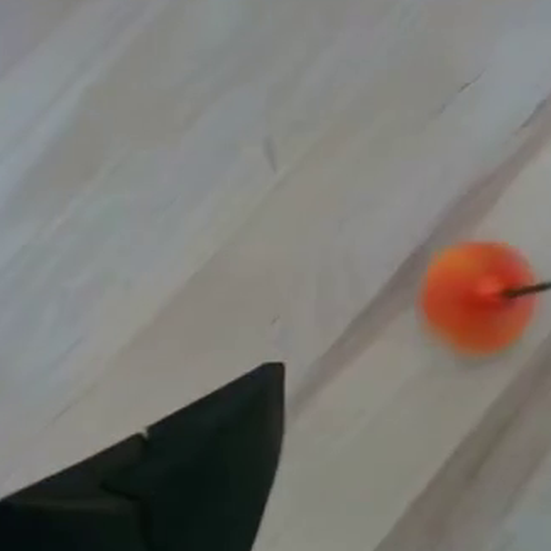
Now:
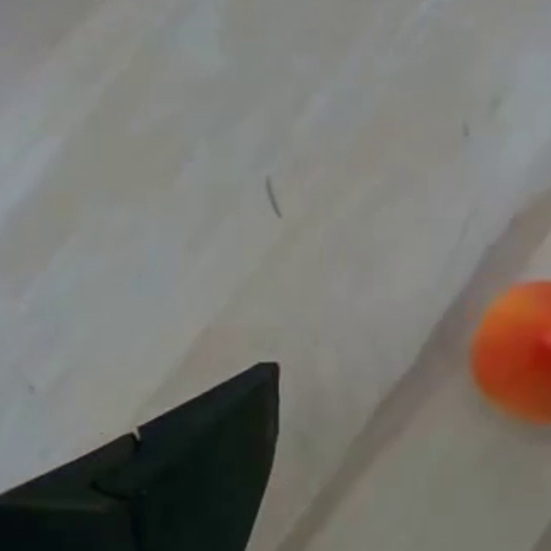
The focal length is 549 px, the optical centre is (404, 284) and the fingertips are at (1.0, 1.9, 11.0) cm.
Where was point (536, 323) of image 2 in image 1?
[471, 276]
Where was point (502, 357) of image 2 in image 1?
[442, 300]
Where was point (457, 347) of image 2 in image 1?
[414, 286]
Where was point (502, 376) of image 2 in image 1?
[441, 314]
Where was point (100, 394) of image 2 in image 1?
[122, 301]
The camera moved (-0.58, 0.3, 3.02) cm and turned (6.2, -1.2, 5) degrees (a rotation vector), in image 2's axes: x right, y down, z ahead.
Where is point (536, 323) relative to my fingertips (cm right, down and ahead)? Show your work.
Same point in image 1: (471, 276)
Lens distortion: small
Corrected for the turn = (471, 276) rotated by (-6.2, 1.2, -5) degrees = (485, 329)
Shift in x = 485 − 536 = -51 px
Pixels from centre = 485 − 404 = 81 px
Depth = (focal length × move right − pixels from centre × move ahead) ÷ shift = (549 × (-0.58) − 81 × 3.02) ÷ (-51) = (-318.42 − 244.62) ÷ (-51) = -563.04 ÷ (-51) = 11.0 cm
Right of the camera = (x − centre x) × depth ÷ focal length = (536 − 404) × 11.0 ÷ 549 = 2.6 cm
Down from the camera = (y − centre y) × depth ÷ focal length = (323 − 284) × 11.0 ÷ 549 = 0.8 cm
From the fingertips = (right, down, depth) − fingertips = (2.6, 0.8, 11.0) − (1.0, 1.9, 11.0) = (1.6, -1.1, 0.0) cm
Is that point where the fingertips would close? maybe
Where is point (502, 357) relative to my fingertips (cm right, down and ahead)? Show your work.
Same point in image 1: (442, 300)
Lens distortion: small
Corrected for the turn = (442, 300) rotated by (-6.2, 1.2, -5) degrees = (458, 356)
Shift in x = 458 − 502 = -44 px
Pixels from centre = 458 − 404 = 54 px
Depth = (focal length × move right − pixels from centre × move ahead) ÷ shift = (549 × (-0.58) − 54 × 3.02) ÷ (-44) = (-318.42 − 163.08) ÷ (-44) = -481.5 ÷ (-44) = 10.9 cm
Right of the camera = (x − centre x) × depth ÷ focal length = (502 − 404) × 10.9 ÷ 549 = 1.9 cm
Down from the camera = (y − centre y) × depth ÷ focal length = (357 − 284) × 10.9 ÷ 549 = 1.4 cm
From the fingertips = (right, down, depth) − fingertips = (1.9, 1.4, 10.9) − (1.0, 1.9, 11.0) = (0.9, -0.5, -0.1) cm
Is that point where the fingertips would close? yes
